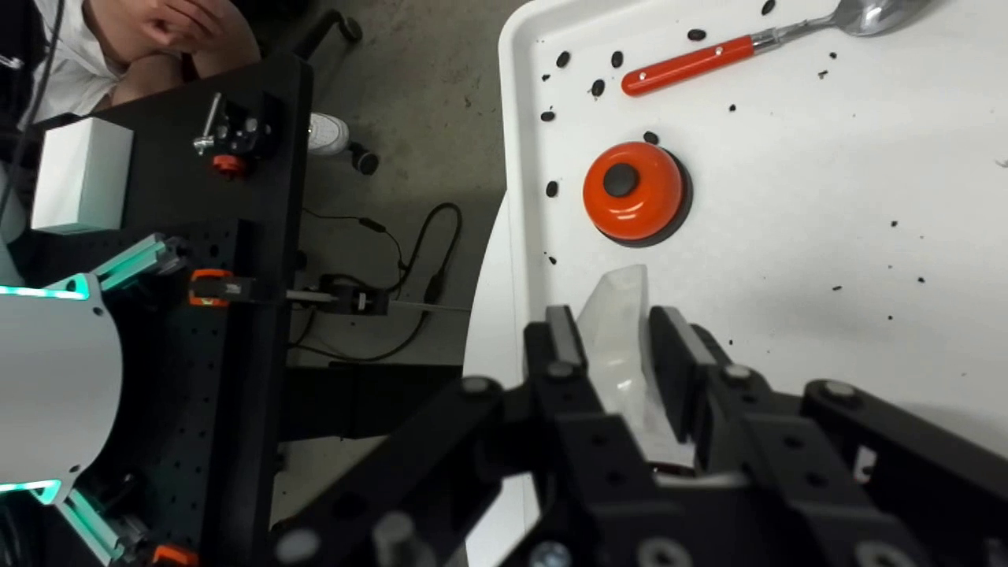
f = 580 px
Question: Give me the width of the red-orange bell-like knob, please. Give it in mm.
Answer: 65 mm

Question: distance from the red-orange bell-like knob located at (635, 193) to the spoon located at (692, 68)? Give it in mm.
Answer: 99 mm

